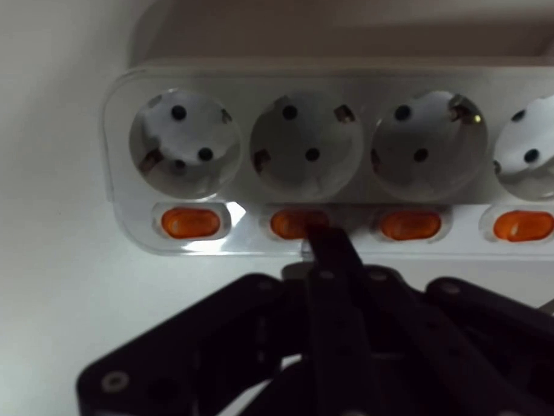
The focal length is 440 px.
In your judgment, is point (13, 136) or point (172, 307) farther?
point (172, 307)

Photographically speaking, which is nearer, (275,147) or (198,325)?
(198,325)

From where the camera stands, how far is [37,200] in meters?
0.199

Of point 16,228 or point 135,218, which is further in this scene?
point 16,228

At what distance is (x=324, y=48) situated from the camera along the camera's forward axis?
184 millimetres

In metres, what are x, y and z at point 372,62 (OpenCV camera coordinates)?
(0.034, -0.053, 0.163)

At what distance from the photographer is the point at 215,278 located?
0.224 m

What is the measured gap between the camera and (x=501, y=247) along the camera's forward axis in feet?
0.585

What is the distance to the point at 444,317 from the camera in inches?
4.08

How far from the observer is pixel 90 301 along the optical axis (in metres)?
0.223

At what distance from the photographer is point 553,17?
7.41 inches

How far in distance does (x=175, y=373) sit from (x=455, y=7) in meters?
0.174

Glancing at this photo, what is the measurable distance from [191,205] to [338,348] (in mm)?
91

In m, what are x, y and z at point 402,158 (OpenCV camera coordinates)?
(0.048, -0.019, 0.176)

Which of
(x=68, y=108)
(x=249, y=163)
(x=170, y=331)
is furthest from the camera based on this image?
(x=68, y=108)

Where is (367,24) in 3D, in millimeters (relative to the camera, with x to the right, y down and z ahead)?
(36, -74, 182)

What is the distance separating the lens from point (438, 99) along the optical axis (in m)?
0.165

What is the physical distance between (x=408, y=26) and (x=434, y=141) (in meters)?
0.050

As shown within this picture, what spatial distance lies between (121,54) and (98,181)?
57 mm

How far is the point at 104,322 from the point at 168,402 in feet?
0.522

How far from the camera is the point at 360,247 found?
176 mm

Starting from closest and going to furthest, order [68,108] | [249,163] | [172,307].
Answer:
[249,163]
[68,108]
[172,307]

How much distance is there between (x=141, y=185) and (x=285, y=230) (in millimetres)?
56
